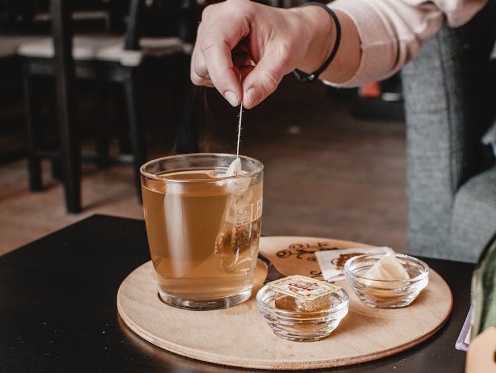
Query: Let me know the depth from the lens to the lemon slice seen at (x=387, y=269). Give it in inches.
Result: The camera is 27 inches from the lemon slice seen at (x=387, y=269).
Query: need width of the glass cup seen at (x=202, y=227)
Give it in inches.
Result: Roughly 3 inches.
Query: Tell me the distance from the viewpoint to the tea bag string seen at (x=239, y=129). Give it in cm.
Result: 69 centimeters, roughly.
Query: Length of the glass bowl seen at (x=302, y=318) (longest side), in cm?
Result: Around 6 centimeters, longest side.
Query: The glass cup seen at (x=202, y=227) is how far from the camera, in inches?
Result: The depth is 26 inches.
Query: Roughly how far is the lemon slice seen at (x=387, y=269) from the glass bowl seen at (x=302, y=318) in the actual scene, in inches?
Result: About 4 inches apart.
